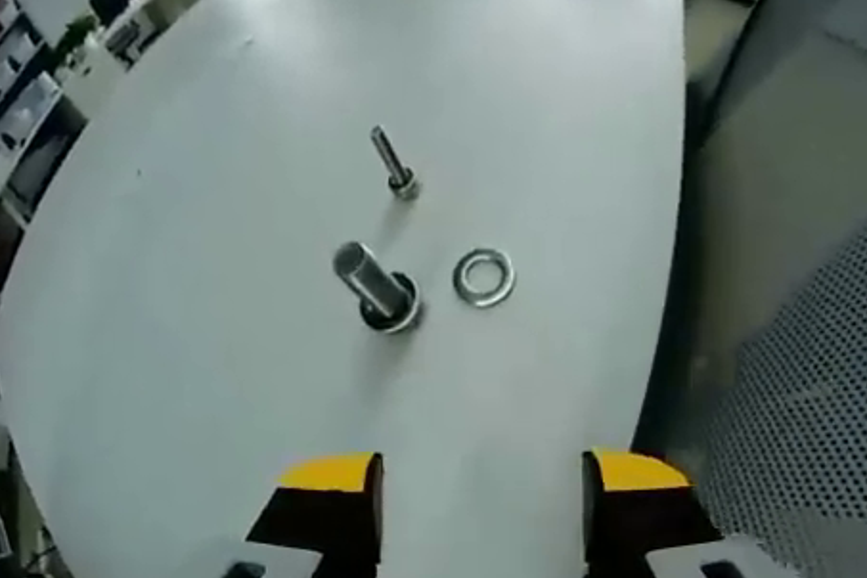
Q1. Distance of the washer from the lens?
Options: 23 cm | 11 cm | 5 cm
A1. 23 cm

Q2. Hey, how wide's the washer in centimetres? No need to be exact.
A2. 4 cm.

